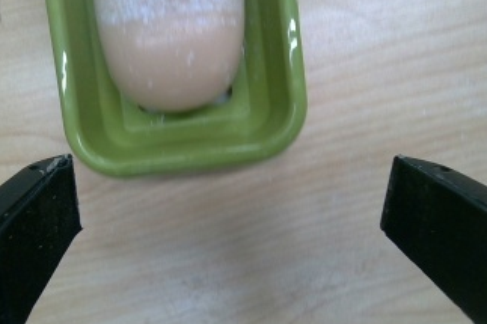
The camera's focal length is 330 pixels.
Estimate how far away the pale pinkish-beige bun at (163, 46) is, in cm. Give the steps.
Real size: about 5.5 cm
Edges: (101, 46), (241, 46)
Apparent size = 241 - 101 = 140 px
Depth = focal length * real size / apparent size = 330 * 5.5 / 140 = 13.0 cm
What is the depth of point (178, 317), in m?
0.169
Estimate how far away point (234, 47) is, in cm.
12.5
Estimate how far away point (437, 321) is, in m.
0.164
